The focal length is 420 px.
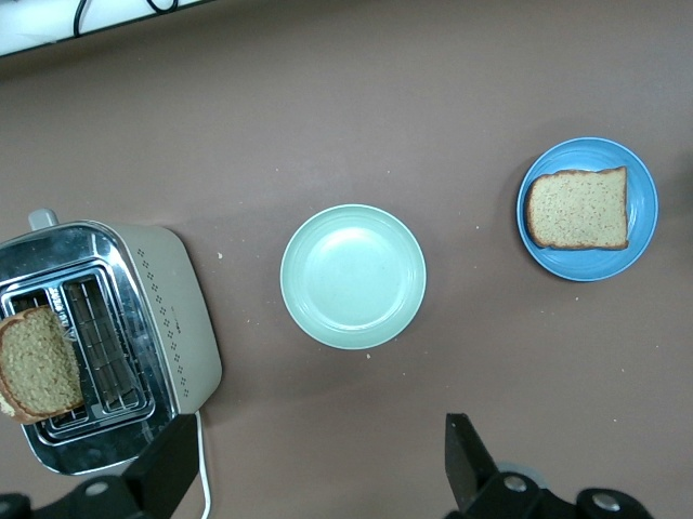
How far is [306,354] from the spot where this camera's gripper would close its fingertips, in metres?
0.446

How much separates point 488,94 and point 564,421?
48.7 centimetres

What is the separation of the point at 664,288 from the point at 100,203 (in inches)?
32.30

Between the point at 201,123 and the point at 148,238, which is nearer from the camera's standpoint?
the point at 148,238

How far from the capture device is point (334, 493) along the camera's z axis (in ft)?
2.011

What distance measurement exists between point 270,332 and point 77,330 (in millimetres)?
245

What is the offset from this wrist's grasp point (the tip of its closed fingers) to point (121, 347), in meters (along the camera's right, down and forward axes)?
(-0.215, 0.020, 0.248)

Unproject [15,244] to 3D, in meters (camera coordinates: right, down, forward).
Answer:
(-0.327, -0.019, 0.407)

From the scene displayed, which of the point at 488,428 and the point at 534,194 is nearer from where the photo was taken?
the point at 534,194

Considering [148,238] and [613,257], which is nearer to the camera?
[148,238]

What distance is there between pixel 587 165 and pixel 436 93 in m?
0.237

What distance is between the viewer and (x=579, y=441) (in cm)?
61.6

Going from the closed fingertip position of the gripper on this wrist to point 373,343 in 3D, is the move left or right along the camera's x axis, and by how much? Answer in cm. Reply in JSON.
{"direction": "right", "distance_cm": 4.2}

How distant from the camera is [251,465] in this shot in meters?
0.609

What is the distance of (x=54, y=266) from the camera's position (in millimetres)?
406

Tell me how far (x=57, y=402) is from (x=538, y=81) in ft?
2.307

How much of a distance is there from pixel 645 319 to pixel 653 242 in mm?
113

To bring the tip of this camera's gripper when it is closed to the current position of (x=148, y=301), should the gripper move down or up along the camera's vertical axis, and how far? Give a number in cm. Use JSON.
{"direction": "up", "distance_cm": 2.5}

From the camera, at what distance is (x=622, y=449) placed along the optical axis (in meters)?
0.617

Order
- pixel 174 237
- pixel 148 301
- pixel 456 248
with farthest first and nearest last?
pixel 456 248
pixel 174 237
pixel 148 301

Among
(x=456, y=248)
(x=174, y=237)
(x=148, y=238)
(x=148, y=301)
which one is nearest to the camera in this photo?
(x=148, y=301)

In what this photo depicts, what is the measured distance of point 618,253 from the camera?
0.590 m

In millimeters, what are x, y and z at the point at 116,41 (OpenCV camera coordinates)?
(-324, -310, 577)

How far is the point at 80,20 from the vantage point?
57.5cm

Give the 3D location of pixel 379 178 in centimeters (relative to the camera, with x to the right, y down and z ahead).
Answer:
(4.2, -12.0, 59.1)

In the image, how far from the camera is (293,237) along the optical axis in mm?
568

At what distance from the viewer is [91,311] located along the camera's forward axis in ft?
1.408
